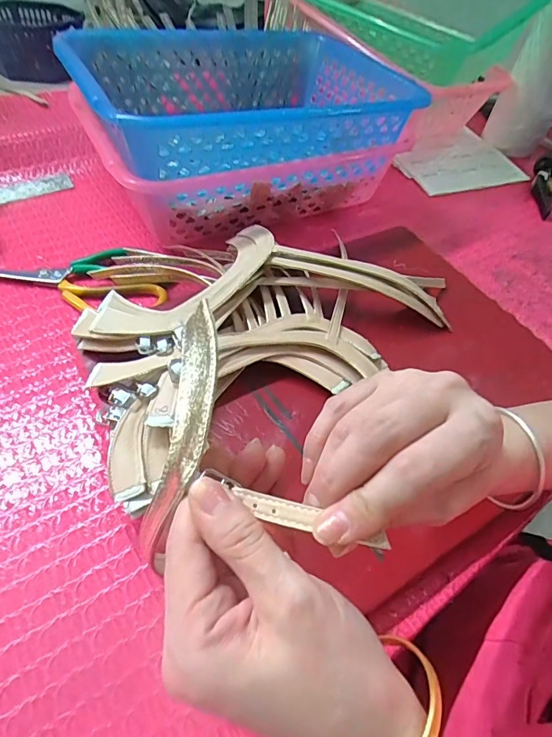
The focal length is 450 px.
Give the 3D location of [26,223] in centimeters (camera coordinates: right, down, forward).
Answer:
(-28.5, -16.5, 51.4)

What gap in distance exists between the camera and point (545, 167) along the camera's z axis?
64.8 centimetres

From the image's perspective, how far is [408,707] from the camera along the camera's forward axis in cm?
14.4

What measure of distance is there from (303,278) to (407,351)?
0.390ft

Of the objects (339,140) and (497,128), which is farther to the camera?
(497,128)

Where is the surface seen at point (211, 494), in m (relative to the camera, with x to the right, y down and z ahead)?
(-0.023, 0.046, 0.164)

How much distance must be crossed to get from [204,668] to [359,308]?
0.354 meters

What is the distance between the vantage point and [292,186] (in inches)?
19.87

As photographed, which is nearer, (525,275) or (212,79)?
(525,275)

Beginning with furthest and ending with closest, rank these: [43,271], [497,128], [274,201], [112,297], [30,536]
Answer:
[497,128] → [274,201] → [43,271] → [112,297] → [30,536]

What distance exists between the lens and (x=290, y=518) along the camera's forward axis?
0.167 m

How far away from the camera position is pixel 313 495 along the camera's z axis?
17.0 centimetres

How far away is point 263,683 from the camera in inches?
5.33

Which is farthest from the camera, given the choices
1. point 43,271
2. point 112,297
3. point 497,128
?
point 497,128

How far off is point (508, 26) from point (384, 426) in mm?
557

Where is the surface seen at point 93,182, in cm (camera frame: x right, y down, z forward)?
(-23.6, -24.0, 58.3)

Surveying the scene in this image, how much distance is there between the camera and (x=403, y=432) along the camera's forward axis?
15.8cm

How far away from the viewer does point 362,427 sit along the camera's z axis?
0.161m

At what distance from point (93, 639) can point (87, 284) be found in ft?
1.048

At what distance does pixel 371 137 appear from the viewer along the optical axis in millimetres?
491

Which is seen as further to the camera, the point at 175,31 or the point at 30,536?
the point at 175,31

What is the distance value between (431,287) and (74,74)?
401mm

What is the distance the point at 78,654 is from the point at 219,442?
15.5 cm
